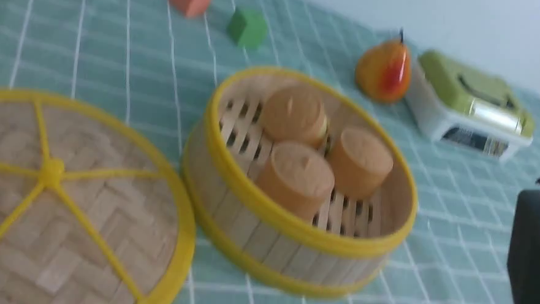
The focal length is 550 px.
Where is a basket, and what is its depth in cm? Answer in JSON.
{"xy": [318, 257], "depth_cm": 43.3}
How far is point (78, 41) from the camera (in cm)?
54.5
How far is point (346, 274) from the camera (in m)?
0.454
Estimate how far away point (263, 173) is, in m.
0.463
